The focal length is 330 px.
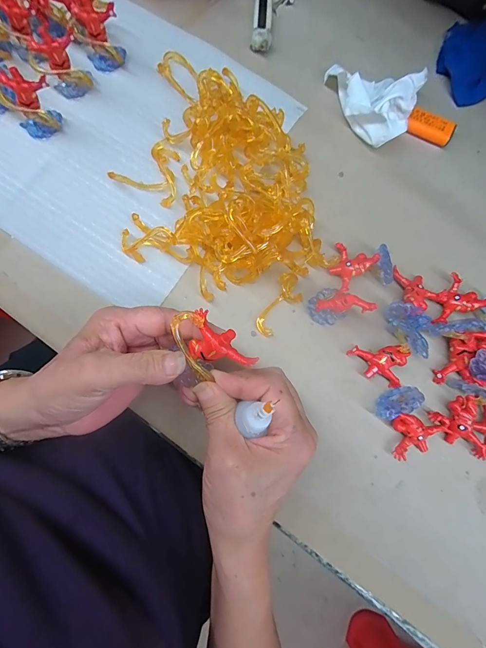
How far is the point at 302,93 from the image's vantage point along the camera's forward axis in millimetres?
342

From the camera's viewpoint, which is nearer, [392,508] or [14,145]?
[392,508]

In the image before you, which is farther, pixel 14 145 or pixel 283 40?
pixel 283 40

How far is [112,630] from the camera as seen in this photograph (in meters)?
0.179

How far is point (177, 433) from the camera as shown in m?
0.285

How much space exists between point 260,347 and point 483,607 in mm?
268

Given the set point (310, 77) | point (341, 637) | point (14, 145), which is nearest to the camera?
point (14, 145)

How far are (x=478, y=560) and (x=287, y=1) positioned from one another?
0.575m

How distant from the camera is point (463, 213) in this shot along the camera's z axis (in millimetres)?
319

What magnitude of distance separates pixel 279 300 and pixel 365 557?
0.222 meters

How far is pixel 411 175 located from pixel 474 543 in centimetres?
33.6

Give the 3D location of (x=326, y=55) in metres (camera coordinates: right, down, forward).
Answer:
(0.091, -0.294, 0.357)

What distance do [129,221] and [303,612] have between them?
1.088 metres

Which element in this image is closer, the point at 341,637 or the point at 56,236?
the point at 56,236

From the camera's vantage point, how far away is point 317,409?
0.919 feet

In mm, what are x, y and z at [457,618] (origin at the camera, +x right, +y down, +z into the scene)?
(170, 232, 257)

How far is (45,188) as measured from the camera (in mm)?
306

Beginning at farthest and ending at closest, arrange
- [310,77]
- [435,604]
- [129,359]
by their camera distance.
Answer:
[310,77] > [435,604] > [129,359]

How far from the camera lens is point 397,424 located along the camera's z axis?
26.5 cm

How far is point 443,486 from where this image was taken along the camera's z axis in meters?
0.269

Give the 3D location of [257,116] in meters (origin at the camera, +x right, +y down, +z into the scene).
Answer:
(0.013, -0.192, 0.302)

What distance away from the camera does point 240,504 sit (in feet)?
0.634

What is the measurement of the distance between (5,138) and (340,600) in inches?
47.01
